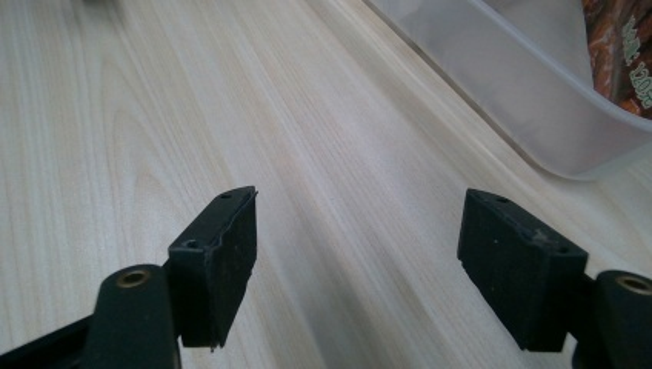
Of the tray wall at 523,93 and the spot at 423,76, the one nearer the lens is the tray wall at 523,93.
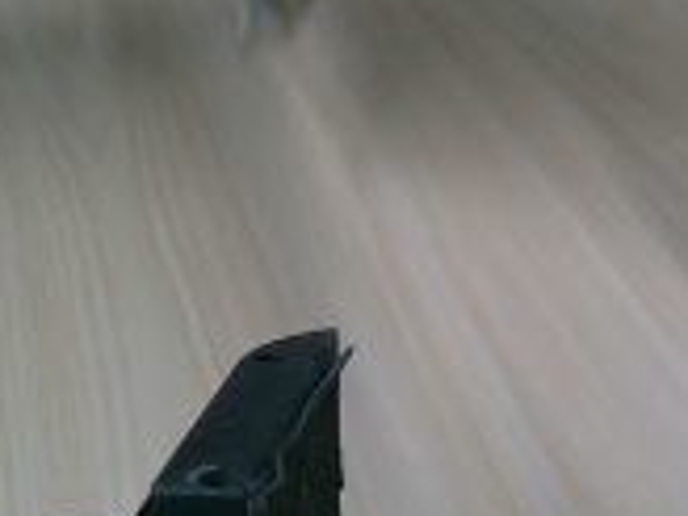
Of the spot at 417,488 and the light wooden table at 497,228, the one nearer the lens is the spot at 417,488.
